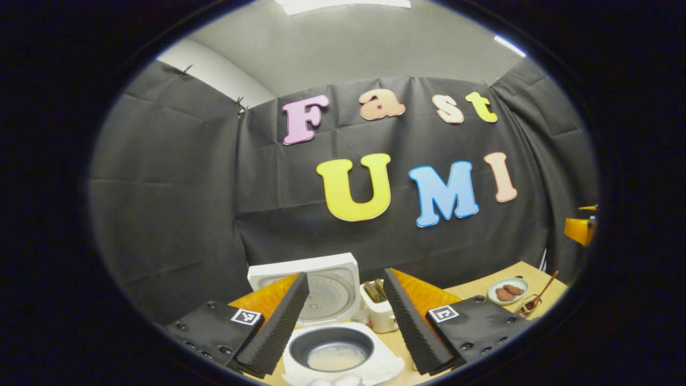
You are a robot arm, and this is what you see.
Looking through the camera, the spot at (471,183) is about 0.684 m away.
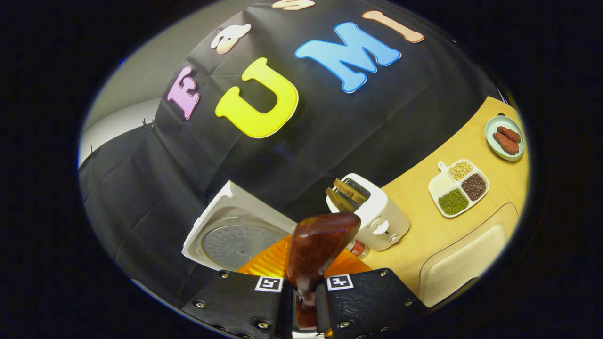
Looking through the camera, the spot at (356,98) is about 0.448 m away.
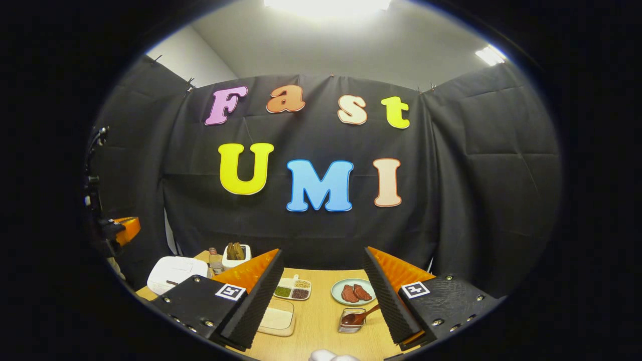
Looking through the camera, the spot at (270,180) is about 0.833 m away.
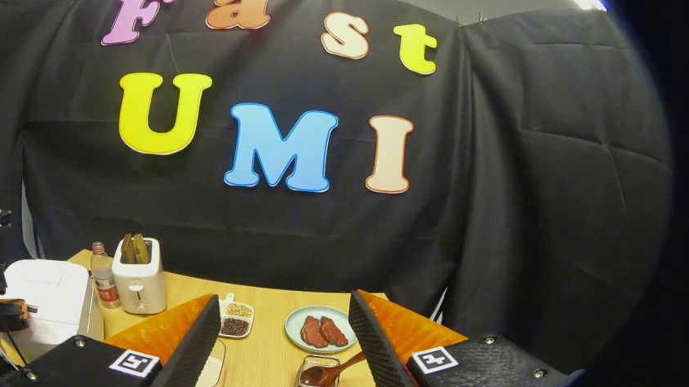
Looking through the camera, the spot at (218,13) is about 0.658 m away.
